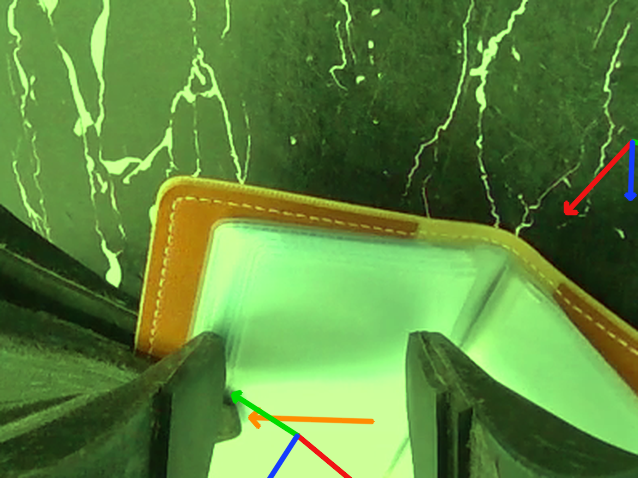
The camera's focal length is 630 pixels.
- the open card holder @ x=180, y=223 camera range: 13.7cm
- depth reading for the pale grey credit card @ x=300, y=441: 16.8cm
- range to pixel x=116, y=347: 14.8cm
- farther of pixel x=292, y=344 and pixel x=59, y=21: Pixel x=59, y=21
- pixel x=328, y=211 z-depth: 14.3cm
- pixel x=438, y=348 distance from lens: 12.4cm
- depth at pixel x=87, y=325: 15.6cm
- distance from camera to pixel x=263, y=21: 17.6cm
